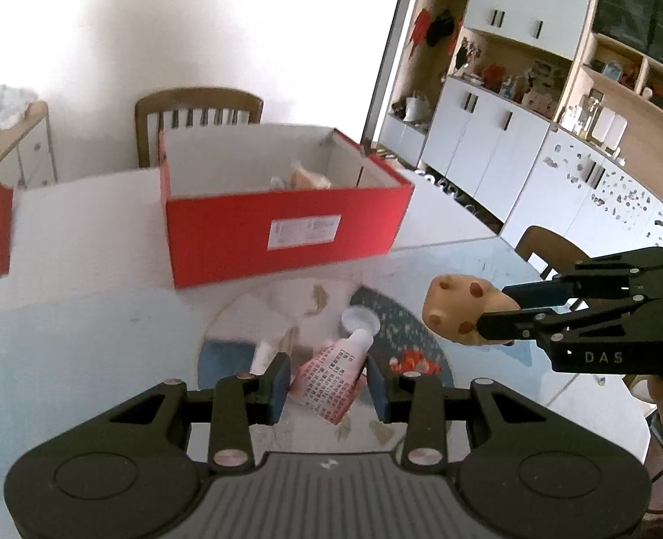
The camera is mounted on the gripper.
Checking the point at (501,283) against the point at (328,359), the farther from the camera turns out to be the point at (501,283).
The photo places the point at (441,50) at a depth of eight feet.
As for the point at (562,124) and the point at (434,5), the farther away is the point at (434,5).
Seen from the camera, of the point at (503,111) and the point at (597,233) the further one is the point at (503,111).
